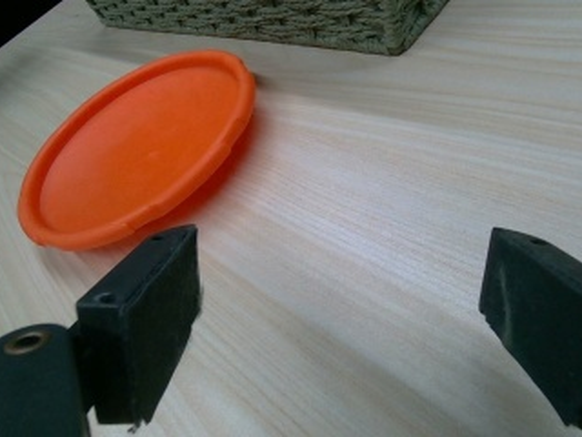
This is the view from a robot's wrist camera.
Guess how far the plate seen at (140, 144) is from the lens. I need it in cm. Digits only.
24.5

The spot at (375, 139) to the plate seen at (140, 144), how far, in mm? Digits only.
147

